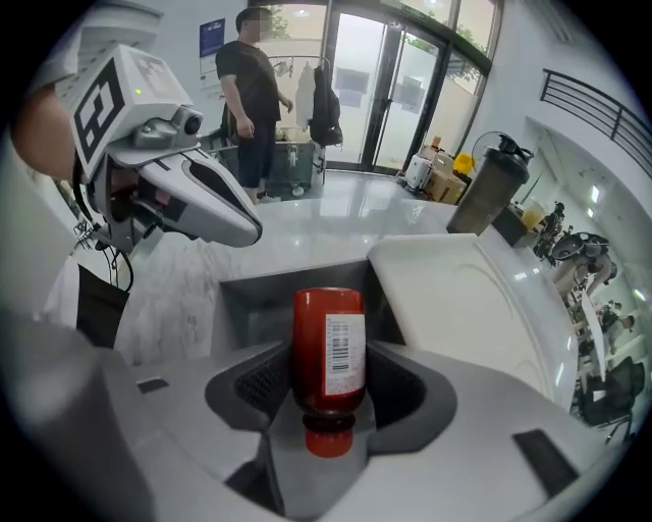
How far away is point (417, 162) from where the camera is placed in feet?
5.645

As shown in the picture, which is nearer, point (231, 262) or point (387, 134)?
point (231, 262)

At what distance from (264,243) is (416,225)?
0.275 metres

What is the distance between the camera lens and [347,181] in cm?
206.6

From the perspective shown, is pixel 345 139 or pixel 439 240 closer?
pixel 439 240

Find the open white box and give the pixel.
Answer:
[254, 297]

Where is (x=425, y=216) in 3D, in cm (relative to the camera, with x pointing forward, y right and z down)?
(30.3, 21.6, -10.8)

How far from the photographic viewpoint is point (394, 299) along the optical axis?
0.093 m

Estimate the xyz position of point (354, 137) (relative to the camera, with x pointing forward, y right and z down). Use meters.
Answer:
(1.872, 0.372, -1.888)

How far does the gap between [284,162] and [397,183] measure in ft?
6.249

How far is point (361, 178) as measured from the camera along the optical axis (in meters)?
2.191

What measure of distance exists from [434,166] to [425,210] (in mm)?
2267

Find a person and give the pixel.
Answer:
(250,91)

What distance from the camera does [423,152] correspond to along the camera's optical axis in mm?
1863

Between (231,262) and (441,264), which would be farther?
(231,262)

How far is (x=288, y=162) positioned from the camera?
1.302 meters

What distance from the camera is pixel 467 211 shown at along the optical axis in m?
0.225

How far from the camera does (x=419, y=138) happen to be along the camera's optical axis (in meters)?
1.828

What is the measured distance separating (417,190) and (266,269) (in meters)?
2.537

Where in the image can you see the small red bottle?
[330, 352]
